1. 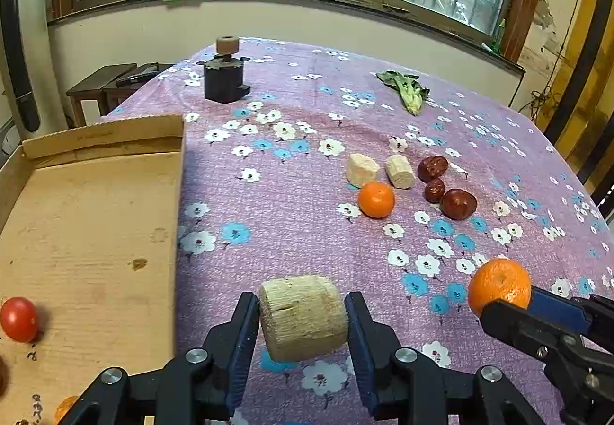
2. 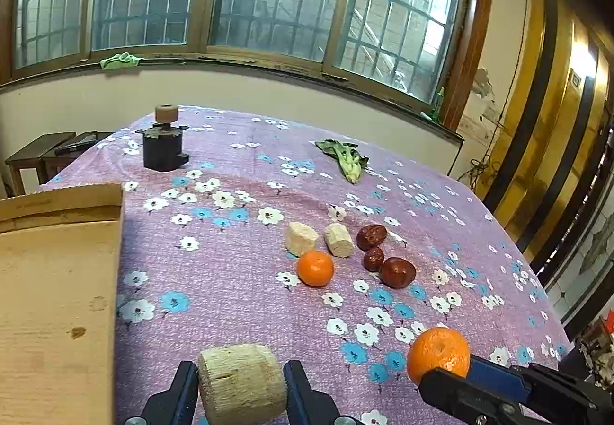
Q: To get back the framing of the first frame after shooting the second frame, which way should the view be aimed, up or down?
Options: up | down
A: down
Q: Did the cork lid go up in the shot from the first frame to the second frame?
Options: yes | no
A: no
